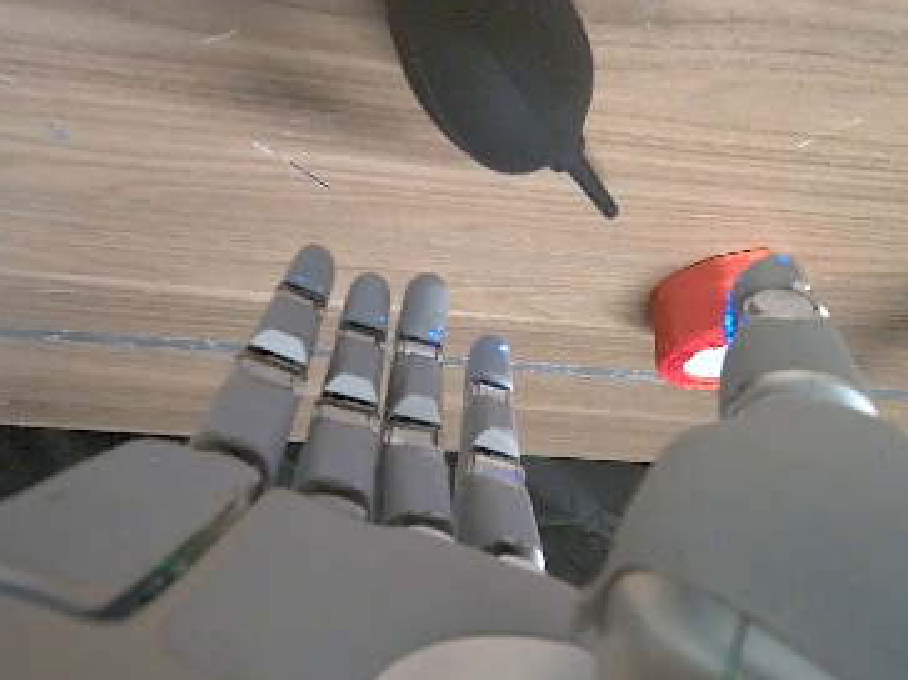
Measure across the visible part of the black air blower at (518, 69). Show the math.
Real size ≈ 5.4 cm
Edge pixels: (414, 92), (592, 53)
Size in pixels = sqrt((592 - 414)^2 + (92 - 53)^2) = 182 px
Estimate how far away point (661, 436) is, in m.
0.616
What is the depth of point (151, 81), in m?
0.214
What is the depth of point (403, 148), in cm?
24.2
